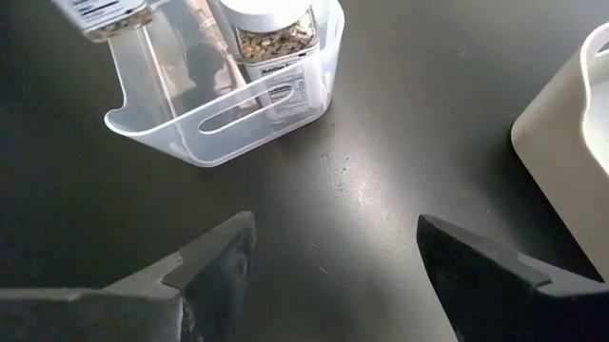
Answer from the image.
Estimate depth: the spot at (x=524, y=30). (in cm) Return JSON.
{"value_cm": 24.5}
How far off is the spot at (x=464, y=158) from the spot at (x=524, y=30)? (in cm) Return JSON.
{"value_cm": 12.5}
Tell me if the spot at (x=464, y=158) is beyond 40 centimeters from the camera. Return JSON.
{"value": false}
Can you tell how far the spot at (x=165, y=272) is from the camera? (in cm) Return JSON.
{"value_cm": 6.4}
